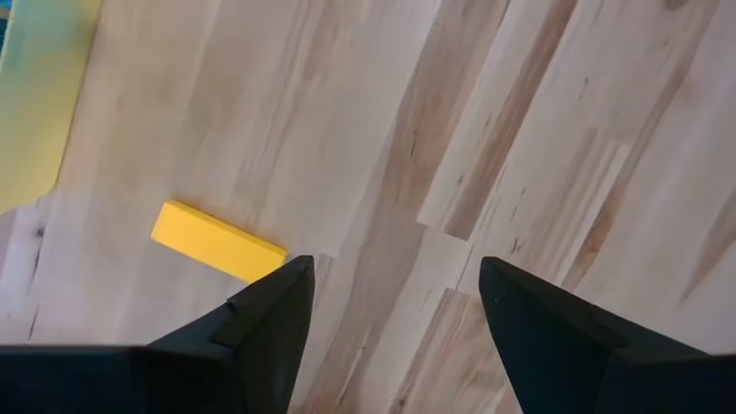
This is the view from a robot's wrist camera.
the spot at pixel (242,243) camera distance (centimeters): 25.8
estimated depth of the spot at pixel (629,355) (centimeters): 5.7
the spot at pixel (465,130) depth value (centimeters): 26.6
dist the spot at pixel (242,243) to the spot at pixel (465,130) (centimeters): 17.6
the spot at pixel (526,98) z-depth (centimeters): 26.4
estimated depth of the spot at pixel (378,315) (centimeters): 29.0
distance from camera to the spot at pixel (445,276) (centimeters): 28.7
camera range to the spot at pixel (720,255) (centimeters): 30.0
